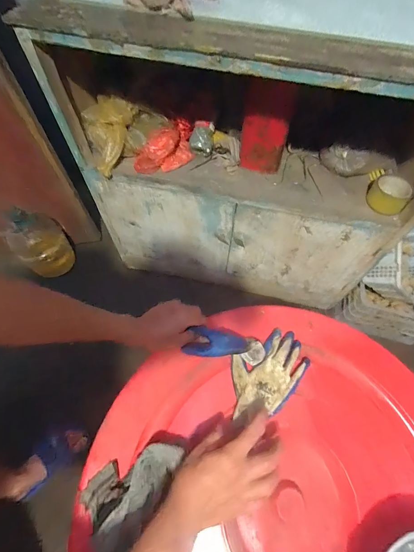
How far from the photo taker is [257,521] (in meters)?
0.473

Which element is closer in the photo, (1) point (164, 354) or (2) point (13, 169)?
(1) point (164, 354)

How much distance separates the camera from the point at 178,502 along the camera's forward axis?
0.360 m

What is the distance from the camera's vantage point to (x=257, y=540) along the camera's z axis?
0.464m

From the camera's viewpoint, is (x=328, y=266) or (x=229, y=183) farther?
(x=328, y=266)

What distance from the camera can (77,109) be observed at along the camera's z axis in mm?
698

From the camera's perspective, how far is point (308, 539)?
45.5cm

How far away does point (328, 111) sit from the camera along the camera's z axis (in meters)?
0.655

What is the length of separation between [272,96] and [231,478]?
0.756m

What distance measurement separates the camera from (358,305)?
1.037 meters

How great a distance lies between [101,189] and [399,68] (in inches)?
29.49

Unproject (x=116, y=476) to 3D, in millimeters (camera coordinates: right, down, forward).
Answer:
(-140, 314, 480)

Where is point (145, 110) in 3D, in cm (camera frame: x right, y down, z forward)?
(-16.6, -45.4, 76.1)

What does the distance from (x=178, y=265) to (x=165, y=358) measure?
25.52 inches

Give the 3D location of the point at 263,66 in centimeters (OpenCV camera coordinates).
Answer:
(9.7, -35.7, 45.9)

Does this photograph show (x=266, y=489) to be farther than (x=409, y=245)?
No

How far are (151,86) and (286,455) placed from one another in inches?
36.90

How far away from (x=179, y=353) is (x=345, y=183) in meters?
0.634

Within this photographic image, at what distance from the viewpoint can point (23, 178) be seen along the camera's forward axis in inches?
39.67

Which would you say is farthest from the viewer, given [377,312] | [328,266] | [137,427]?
[377,312]

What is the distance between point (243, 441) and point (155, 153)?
68.5cm

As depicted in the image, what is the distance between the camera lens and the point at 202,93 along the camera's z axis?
0.715 m

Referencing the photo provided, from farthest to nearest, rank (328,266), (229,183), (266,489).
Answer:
(328,266) > (229,183) > (266,489)
